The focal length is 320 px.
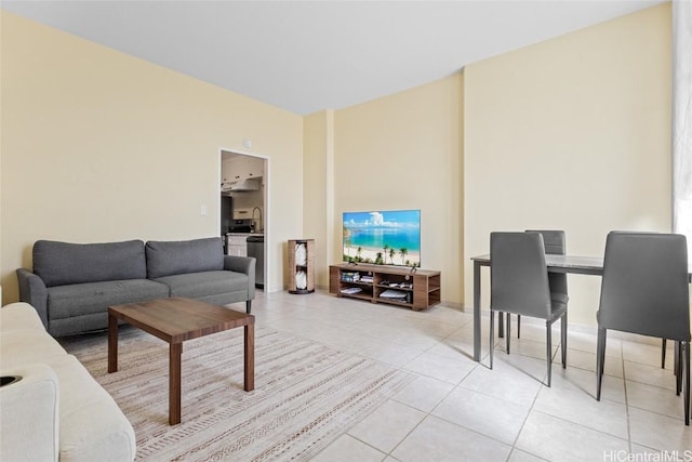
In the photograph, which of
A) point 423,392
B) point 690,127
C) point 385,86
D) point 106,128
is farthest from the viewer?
point 385,86

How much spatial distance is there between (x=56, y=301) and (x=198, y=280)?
44.4 inches

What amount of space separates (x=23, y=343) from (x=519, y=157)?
162 inches

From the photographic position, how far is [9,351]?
1481 mm

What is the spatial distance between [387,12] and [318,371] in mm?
2985

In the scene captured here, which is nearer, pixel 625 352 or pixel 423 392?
pixel 423 392

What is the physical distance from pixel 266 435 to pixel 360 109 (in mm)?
4414

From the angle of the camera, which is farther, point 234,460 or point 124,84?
point 124,84

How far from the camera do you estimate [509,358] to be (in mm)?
2508

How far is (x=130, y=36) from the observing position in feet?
10.3

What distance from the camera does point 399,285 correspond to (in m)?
4.18

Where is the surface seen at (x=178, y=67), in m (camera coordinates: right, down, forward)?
(-1.96, -1.92, 3.81)

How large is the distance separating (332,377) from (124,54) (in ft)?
12.8

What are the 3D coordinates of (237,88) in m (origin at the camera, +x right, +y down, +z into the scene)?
(-1.46, -1.92, 4.38)

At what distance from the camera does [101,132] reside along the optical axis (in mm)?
3361

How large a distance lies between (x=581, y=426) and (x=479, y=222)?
2.37 m

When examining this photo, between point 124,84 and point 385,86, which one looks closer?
point 124,84

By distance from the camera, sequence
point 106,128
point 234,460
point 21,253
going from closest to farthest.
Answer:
1. point 234,460
2. point 21,253
3. point 106,128

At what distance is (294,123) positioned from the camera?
5406 millimetres

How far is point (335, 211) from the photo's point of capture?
525 cm

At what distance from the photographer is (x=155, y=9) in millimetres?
2752

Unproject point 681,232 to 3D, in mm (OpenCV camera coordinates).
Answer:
(2563, 8, 2479)

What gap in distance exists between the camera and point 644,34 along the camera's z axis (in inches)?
111
